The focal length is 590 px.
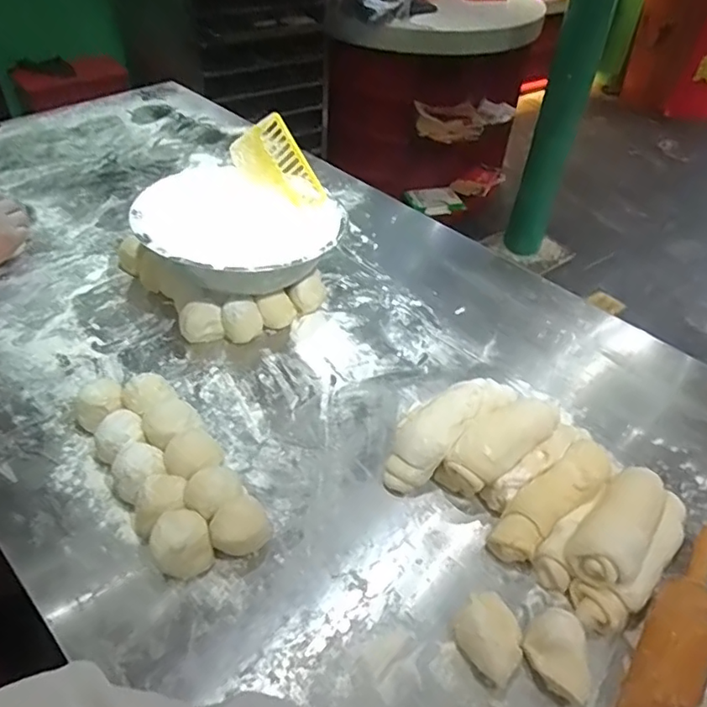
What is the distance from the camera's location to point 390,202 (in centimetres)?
107.6

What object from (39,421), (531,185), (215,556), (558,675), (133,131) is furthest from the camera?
(531,185)

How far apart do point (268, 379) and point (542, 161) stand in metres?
1.780

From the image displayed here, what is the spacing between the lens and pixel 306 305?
0.813m

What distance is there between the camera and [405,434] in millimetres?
629

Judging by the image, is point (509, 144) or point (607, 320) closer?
point (607, 320)

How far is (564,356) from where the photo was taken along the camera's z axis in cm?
80.0

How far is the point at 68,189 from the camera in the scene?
1.017m

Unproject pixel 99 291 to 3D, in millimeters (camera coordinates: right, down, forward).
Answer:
(-367, -89, 846)

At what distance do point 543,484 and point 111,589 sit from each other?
0.423 m

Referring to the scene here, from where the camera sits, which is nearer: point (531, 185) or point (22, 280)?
point (22, 280)

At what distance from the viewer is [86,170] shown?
1080mm

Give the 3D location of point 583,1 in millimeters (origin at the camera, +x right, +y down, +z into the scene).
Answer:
(715, -1097, 1825)

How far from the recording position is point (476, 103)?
231.5 centimetres

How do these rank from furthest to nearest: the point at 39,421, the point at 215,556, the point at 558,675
the point at 39,421, the point at 215,556, the point at 558,675

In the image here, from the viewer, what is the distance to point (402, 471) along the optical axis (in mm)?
611

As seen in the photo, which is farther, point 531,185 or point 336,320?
point 531,185

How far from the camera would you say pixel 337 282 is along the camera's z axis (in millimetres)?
883

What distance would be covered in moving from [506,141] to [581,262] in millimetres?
663

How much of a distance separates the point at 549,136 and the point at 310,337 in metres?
1.691

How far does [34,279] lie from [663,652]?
88.2cm

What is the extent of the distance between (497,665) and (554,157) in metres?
1.991

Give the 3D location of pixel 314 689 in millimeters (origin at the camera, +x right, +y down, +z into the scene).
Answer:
(-32, 278, 484)
